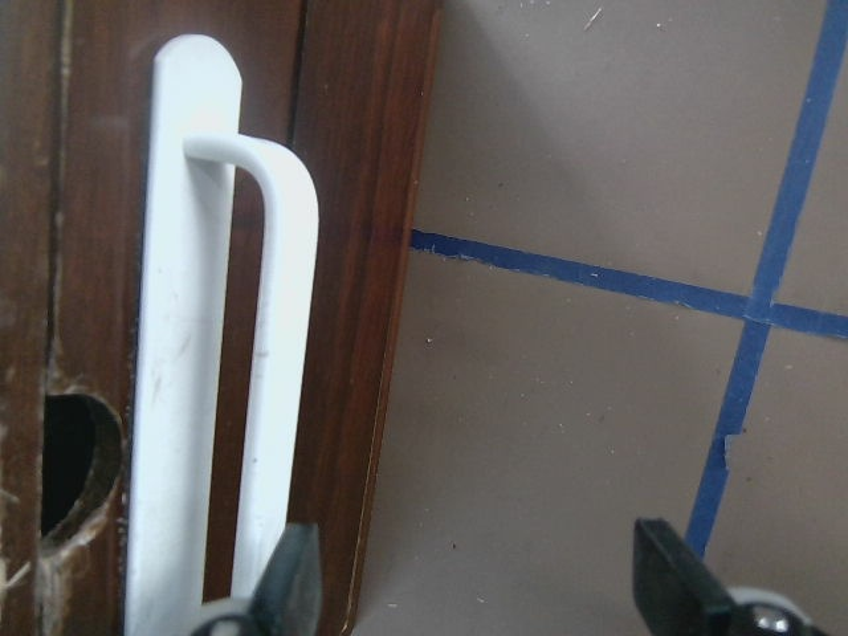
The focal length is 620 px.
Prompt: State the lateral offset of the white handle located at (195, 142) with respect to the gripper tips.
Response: 6.6 centimetres left.

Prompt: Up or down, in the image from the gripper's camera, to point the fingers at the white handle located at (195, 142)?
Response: Up.

